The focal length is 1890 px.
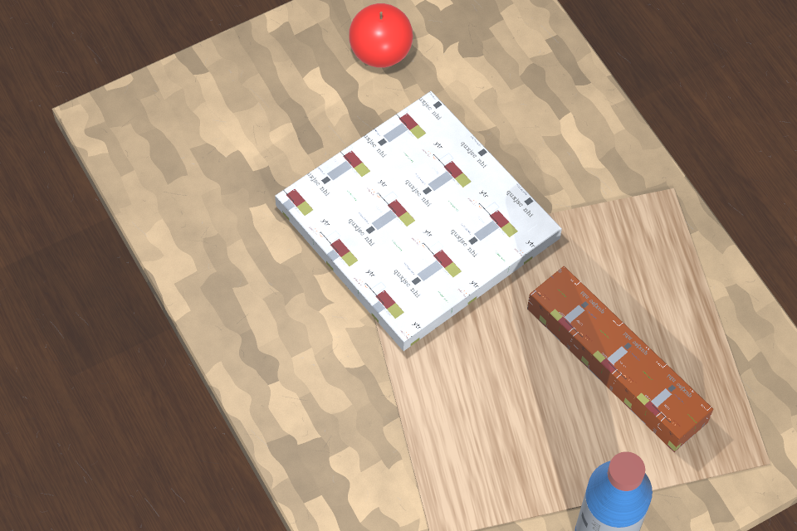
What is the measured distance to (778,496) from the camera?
5.672ft

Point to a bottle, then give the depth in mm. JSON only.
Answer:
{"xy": [616, 496], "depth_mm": 1577}

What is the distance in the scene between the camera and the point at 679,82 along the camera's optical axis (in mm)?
2739

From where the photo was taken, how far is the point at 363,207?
183.4 cm

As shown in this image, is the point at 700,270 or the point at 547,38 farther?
the point at 547,38

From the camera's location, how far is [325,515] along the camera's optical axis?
171.4 centimetres

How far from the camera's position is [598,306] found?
1.775m

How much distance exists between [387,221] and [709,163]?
38.12 inches

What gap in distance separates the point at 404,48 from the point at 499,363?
346 mm

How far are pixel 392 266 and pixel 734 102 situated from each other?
1069mm

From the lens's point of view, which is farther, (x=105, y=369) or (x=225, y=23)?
(x=225, y=23)

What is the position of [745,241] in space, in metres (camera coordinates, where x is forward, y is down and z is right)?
(2.620, -0.033, 0.483)

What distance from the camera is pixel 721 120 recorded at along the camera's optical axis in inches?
106.70

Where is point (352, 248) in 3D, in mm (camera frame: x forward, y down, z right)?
(1813, -16, -44)

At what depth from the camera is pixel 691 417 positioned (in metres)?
1.724

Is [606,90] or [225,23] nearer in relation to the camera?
[606,90]

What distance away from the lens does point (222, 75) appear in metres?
1.931

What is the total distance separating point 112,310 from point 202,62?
701 millimetres
